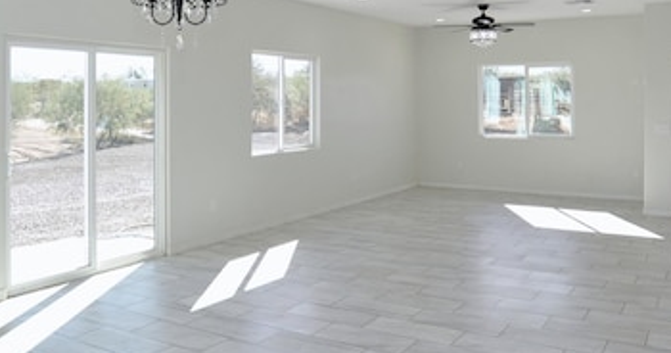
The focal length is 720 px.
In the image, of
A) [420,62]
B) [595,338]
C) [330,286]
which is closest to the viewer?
[595,338]

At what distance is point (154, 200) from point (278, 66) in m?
2.48

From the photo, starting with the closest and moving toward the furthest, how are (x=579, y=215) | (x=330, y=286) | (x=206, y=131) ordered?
1. (x=330, y=286)
2. (x=206, y=131)
3. (x=579, y=215)

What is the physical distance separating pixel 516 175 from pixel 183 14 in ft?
27.9

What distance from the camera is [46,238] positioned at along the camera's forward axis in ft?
17.3

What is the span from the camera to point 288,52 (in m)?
7.94

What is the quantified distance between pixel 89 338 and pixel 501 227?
503 centimetres

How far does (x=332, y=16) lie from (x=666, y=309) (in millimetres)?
5292

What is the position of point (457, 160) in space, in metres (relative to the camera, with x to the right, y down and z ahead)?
(1.86, -0.26, 11.32)

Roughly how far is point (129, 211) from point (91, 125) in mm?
879

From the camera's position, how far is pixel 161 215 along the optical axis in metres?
6.29

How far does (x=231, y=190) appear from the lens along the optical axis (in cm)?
716

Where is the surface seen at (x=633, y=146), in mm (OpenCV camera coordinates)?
(3987, -406, 10103)

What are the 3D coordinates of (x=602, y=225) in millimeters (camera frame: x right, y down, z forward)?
(2885, 528, 8141)

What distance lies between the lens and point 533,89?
10.8 metres

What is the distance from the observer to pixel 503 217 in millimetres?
8591

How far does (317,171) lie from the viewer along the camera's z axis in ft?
28.6

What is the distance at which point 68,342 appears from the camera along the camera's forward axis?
13.2ft

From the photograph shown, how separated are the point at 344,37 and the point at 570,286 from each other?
15.6 feet

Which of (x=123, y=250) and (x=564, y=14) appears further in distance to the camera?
(x=564, y=14)

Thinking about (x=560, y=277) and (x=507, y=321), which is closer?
(x=507, y=321)

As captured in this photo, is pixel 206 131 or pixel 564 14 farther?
pixel 564 14

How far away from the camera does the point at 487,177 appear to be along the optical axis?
36.5 ft
